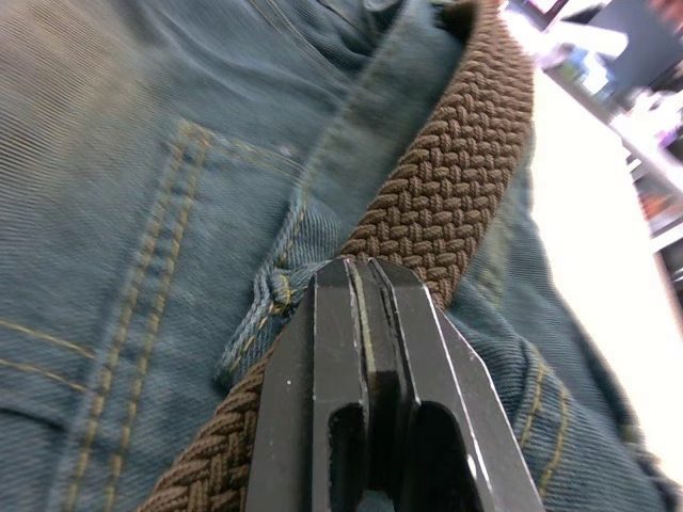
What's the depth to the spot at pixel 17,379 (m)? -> 0.075 m
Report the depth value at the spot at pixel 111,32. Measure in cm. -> 14.1 cm
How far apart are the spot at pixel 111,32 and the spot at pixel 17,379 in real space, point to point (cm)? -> 12.0 cm
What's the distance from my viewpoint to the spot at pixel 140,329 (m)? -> 0.087 m
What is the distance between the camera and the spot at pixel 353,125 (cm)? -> 13.2 cm
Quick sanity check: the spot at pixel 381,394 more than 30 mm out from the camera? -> yes
